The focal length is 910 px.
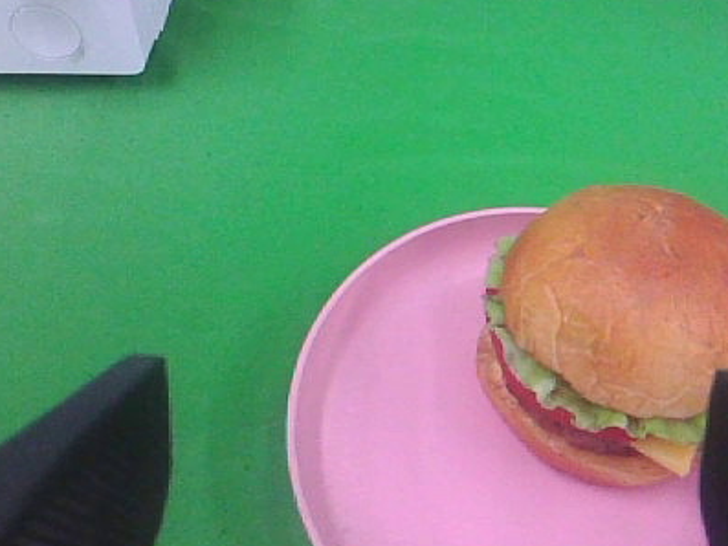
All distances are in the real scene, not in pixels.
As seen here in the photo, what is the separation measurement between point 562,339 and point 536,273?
27mm

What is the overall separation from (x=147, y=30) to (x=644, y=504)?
343 mm

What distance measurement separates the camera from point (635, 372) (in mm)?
321

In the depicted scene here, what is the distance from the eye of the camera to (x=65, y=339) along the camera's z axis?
0.429m

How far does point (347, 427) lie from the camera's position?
0.393 meters

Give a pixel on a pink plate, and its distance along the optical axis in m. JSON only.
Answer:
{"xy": [413, 499], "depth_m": 0.372}

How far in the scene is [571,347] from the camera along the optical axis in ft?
1.084

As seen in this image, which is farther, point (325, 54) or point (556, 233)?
point (325, 54)

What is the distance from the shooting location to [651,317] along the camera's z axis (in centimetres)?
31.6

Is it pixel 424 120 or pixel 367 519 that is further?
pixel 424 120

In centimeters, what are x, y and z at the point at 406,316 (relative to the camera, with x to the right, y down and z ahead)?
(1.9, 2.0, 42.5)

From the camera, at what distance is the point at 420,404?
1.305ft

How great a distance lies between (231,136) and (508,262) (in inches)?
8.02

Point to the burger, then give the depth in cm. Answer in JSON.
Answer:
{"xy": [635, 334], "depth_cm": 31.7}

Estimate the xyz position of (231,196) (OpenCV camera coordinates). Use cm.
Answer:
(-6.7, -3.9, 47.8)

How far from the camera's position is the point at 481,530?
363 mm

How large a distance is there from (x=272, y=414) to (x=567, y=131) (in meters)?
0.226

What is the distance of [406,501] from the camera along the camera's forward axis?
0.372 meters

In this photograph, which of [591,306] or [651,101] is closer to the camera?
[591,306]
